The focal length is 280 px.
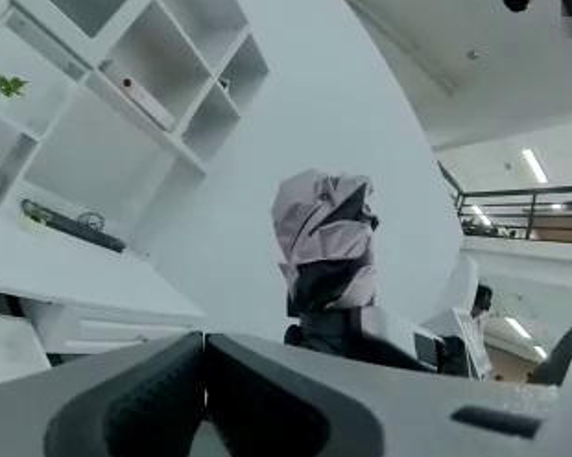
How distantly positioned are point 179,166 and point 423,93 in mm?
6064

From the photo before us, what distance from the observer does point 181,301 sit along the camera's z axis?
991mm

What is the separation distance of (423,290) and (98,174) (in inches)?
87.53

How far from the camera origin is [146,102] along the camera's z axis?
77.2 cm

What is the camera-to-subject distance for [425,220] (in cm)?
206.2

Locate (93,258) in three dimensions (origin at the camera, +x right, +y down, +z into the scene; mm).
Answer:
(-604, 113, 745)

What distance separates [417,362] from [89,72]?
0.892m

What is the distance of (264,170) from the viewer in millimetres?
1387

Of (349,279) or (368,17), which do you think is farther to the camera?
(368,17)

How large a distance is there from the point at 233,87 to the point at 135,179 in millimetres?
674

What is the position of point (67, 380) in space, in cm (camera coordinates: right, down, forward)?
(-5.6, 4.5, 5.7)

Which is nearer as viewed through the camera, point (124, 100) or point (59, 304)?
point (59, 304)

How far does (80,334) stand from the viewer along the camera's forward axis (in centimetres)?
51.6

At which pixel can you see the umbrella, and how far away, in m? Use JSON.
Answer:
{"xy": [323, 240], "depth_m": 0.220}

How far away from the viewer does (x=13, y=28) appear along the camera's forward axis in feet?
1.318

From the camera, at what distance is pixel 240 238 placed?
133.7 centimetres

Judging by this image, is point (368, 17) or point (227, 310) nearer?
point (227, 310)

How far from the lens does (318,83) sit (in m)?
1.579
